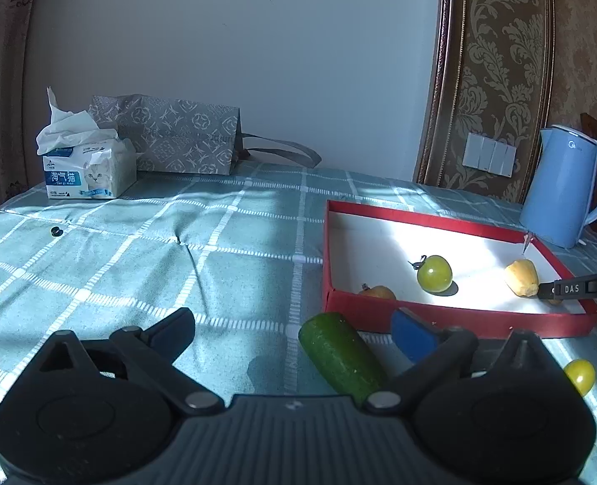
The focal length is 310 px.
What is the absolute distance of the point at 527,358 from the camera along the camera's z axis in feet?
0.24

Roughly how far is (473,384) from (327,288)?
0.17m

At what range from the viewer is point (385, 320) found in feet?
0.71

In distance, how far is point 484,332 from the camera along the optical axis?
216 millimetres

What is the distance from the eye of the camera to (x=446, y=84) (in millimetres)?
619

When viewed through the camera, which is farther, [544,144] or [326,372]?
[544,144]

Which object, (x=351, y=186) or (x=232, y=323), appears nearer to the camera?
(x=232, y=323)

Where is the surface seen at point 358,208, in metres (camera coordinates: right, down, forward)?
(0.075, -0.042, 0.378)

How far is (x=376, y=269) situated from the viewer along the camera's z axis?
1.000ft

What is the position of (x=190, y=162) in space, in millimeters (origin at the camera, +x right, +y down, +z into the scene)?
(-180, -133, 483)

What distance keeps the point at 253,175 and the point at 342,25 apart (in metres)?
0.46

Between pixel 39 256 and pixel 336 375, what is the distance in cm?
30.5

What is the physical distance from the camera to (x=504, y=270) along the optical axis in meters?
0.31

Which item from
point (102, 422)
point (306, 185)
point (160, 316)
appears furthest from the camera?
point (306, 185)

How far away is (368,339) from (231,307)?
0.11 meters

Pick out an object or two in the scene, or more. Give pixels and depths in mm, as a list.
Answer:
- cucumber (340, 355): 168 mm
- checked tablecloth (136, 262): 267 mm

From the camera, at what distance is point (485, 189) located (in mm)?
743

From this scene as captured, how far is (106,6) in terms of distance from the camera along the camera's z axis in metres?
0.57
